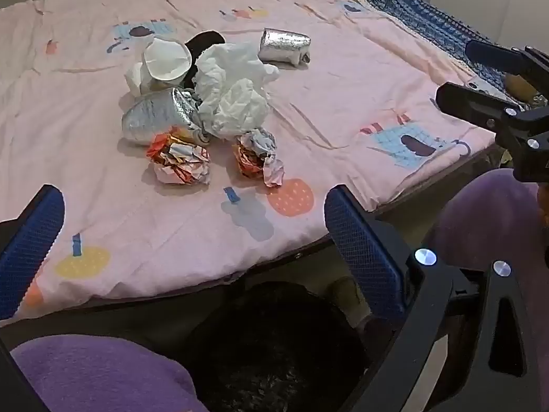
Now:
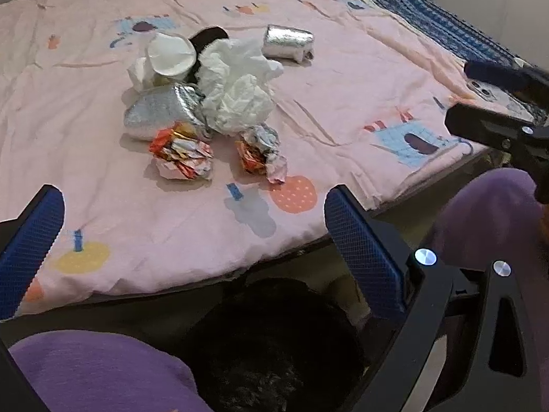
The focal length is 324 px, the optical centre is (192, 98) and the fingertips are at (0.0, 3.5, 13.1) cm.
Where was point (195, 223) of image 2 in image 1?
[193, 227]
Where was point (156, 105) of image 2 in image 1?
[153, 110]
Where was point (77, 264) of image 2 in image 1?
[76, 268]
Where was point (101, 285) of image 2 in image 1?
[100, 289]
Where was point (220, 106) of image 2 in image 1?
[216, 110]
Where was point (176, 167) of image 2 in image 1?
[173, 171]
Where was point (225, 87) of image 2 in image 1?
[222, 92]
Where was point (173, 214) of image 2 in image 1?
[171, 218]
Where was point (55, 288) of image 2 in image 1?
[54, 292]
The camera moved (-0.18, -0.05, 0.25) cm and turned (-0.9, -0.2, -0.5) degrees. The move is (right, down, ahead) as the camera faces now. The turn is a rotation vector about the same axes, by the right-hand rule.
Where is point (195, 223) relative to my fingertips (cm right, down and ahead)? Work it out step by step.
In image 1: (193, 227)
Lens distortion: small
Corrected for the turn = (193, 227) rotated by (0.9, 0.2, 0.5) degrees = (193, 221)
Shift in x = 193 - 195 = -2 px, too small to triangulate
Estimated depth ~ 24.8 cm
Right of the camera ~ 0.3 cm
Down from the camera ~ 10.1 cm
Offset = (right, down, depth) - fingertips = (0.3, 10.1, 24.8) - (0.0, 3.5, 13.1) = (0.3, 6.6, 11.7) cm
Would closing now pinch that exact spot? no
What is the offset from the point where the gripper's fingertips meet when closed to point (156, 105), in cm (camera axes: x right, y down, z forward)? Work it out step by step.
In image 1: (153, 110)
Lens distortion: small
Corrected for the turn = (153, 110) rotated by (0.9, 0.2, 0.5) degrees = (154, 105)
Shift in x = 154 - 156 = -2 px, too small to triangulate
Estimated depth ~ 31.5 cm
Right of the camera = (x - centre x) * depth / focal length = (156 - 192) * 31.5 / 324 = -3.5 cm
Down from the camera = (y - centre y) * depth / focal length = (105 - 98) * 31.5 / 324 = 0.7 cm
Offset = (right, down, depth) - fingertips = (-3.5, 0.7, 31.5) - (0.0, 3.5, 13.1) = (-3.5, -2.8, 18.4) cm
Would closing now pinch that exact spot? no
